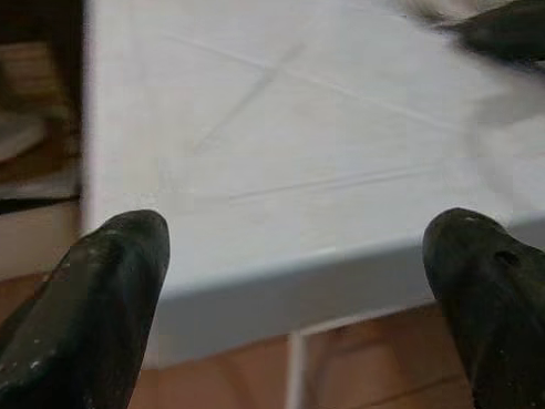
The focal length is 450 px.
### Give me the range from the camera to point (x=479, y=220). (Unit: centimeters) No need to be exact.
9

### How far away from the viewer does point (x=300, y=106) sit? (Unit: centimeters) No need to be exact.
21

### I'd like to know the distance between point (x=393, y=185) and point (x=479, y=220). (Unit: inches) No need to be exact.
3

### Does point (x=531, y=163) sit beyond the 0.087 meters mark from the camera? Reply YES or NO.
YES

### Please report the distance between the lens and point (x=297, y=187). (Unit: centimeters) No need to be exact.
17

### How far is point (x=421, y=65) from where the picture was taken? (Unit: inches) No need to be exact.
9

